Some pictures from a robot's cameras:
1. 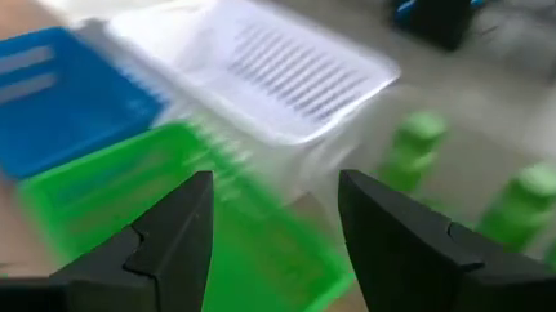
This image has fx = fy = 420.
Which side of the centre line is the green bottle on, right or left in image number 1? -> right
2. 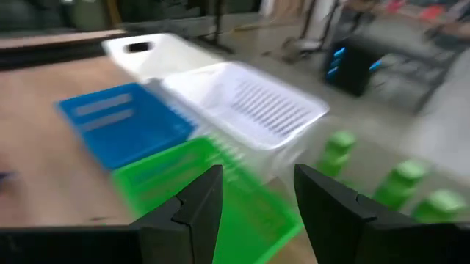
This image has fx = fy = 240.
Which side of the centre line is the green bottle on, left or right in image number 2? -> right
